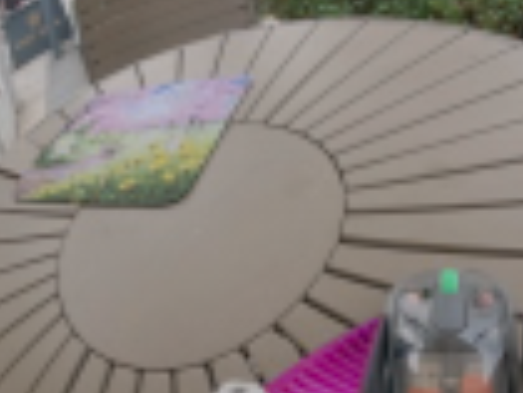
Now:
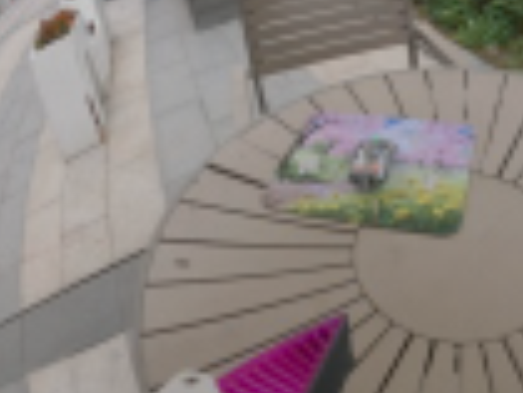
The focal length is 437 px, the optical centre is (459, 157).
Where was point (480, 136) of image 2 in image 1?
[258, 83]
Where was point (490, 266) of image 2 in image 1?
[214, 242]
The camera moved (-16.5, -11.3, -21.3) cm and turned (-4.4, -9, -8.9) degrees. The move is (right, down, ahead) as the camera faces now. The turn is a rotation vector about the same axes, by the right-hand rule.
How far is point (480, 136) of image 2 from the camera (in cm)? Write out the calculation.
Match in image 1: (258, 83)
Lens distortion: too large to triangulate
Depth by eye ≈ 67.5 cm
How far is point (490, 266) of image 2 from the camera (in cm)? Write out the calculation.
Match in image 1: (214, 242)
Lens distortion: too large to triangulate
Depth by eye ≈ 49.8 cm
